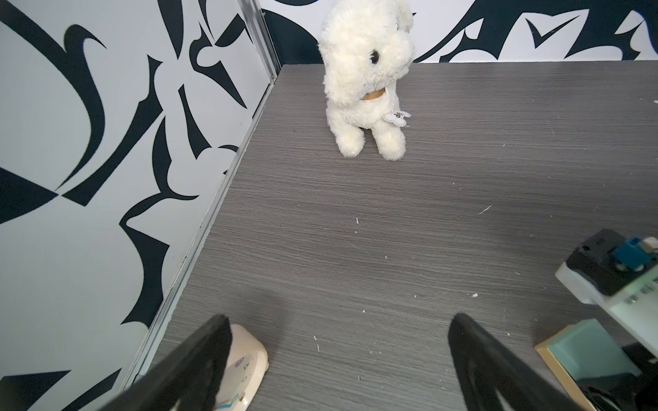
From the viewpoint of this photo, the small cream gadget near (x=245, y=370) is 244 mm away.
A string stretched from the small cream gadget near (x=245, y=370) to the point at (x=181, y=114) would measure 382 mm.
Measured from the camera, the point at (x=120, y=252) is 328 mm away.
Along the optical axis, the point at (x=146, y=113) is offset behind the point at (x=514, y=306) by 68 mm.
The estimated depth of the point at (x=445, y=76) from the camera is 496 mm.
The distance from the camera to the point at (x=557, y=360) is 226 mm.
The point at (x=181, y=114) lies at roughly 397 mm from the camera.
A string stretched from the point at (x=146, y=113) to the point at (x=557, y=360) would measure 580 mm.
